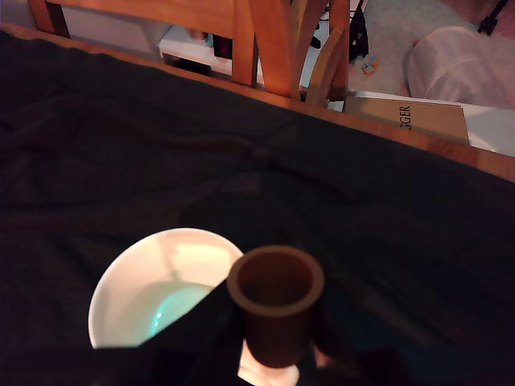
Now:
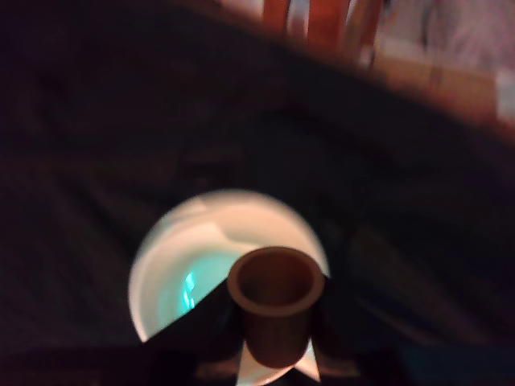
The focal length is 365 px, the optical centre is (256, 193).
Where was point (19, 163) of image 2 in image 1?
[26, 240]
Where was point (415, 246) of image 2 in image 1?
[371, 280]
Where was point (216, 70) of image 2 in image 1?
[190, 148]
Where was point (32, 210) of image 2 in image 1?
[35, 278]
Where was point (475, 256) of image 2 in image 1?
[427, 284]
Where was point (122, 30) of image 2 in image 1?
[113, 125]
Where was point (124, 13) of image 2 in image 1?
[115, 111]
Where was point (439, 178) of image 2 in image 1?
[389, 218]
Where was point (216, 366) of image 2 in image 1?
on the gripper
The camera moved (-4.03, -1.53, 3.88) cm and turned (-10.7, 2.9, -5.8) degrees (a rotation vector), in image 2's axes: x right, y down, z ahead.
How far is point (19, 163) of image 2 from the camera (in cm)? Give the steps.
In image 1: (26, 240)
Lens distortion: small
Corrected for the turn = (26, 240) rotated by (10.7, -2.9, 5.8) degrees = (-1, 147)
Disparity in x = -1 - 19 = -20 px
Pixels from centre = -1 - 256 = -257 px
Depth = (focal length * move right - pixels from centre * move ahead) / disparity = (365 * (-4.03) - (-257) * 3.88) / (-20) = (-1470.95 - (-997.16)) / (-20) = -473.79 / (-20) = 23.7 cm
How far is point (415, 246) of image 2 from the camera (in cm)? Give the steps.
In image 1: (371, 280)
Lens distortion: small
Corrected for the turn = (371, 280) rotated by (10.7, -2.9, 5.8) degrees = (342, 219)
Disparity in x = 342 - 415 = -73 px
Pixels from centre = 342 - 256 = 86 px
Depth = (focal length * move right - pixels from centre * move ahead) / disparity = (365 * (-4.03) - 86 * 3.88) / (-73) = (-1470.95 - 333.68) / (-73) = -1804.63 / (-73) = 24.7 cm
